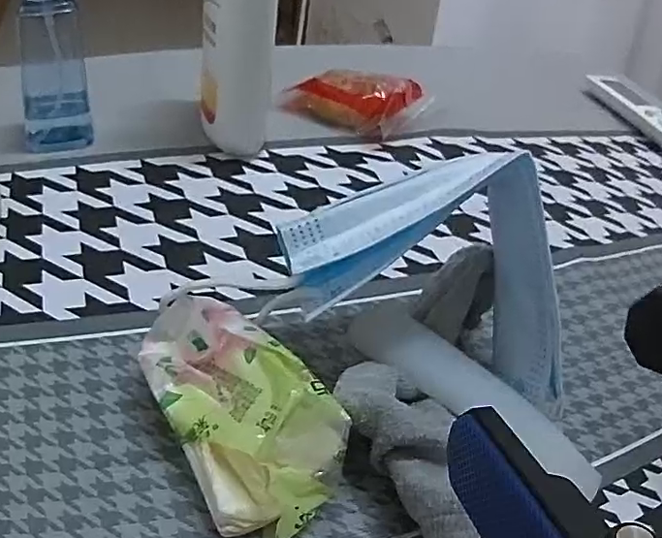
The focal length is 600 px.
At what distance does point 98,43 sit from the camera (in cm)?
233.1

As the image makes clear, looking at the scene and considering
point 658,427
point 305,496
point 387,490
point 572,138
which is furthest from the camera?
point 572,138

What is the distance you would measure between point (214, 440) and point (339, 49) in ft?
1.304

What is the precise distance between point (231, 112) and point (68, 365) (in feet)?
0.546

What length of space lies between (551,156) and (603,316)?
15.6 centimetres

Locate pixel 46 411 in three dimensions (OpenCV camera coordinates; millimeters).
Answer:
(-96, 51, 186)

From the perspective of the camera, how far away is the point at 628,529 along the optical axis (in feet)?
0.254

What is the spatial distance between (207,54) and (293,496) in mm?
233

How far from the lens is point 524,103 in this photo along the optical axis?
1.508 ft

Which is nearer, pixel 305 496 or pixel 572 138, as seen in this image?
pixel 305 496

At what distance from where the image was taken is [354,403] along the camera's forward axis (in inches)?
7.02

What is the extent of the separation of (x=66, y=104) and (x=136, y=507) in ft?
0.750

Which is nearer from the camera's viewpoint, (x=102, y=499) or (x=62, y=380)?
(x=102, y=499)

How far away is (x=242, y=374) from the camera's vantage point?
0.589 ft

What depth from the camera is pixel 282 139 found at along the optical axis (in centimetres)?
35.1

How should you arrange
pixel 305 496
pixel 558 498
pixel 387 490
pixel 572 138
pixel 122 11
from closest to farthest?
1. pixel 558 498
2. pixel 305 496
3. pixel 387 490
4. pixel 572 138
5. pixel 122 11

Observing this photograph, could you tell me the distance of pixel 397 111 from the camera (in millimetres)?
363

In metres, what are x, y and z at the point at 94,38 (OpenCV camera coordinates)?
(-1.023, -1.036, 2.366)

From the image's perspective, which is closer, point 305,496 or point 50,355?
point 305,496

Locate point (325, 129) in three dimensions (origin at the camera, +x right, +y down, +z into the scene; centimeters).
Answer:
(-0.2, -8.6, 36.7)

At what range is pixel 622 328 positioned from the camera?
269 mm

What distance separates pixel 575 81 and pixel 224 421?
19.92 inches

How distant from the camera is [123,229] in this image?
26.6 cm
